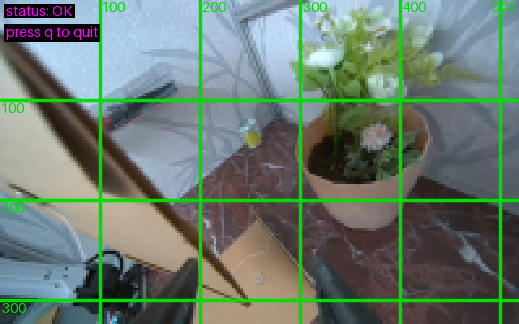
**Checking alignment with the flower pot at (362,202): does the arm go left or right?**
right

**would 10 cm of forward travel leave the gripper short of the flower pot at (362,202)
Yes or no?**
yes

